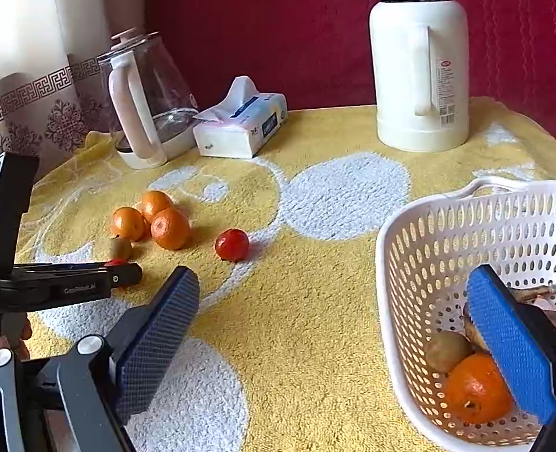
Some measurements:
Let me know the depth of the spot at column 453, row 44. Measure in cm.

32.8 centimeters

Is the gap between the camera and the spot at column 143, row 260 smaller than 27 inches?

yes

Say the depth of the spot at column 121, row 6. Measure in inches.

36.0 inches

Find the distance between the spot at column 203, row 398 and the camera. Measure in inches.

8.4 inches

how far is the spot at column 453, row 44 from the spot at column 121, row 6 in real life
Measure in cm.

104.5 centimeters

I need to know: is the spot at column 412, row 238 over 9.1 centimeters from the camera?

yes

